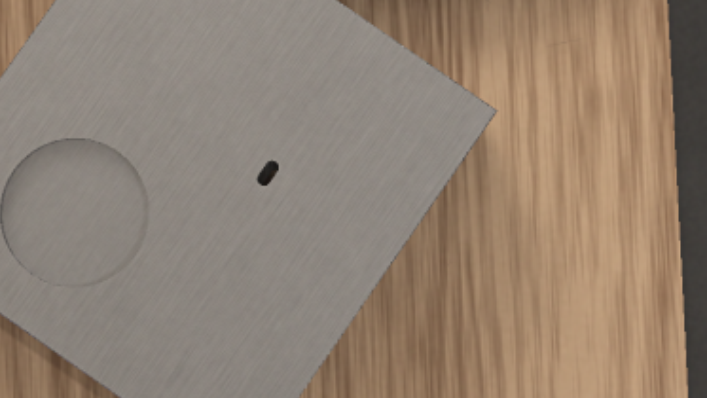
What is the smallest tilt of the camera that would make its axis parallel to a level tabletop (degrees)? 86 degrees
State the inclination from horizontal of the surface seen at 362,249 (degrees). 0 degrees
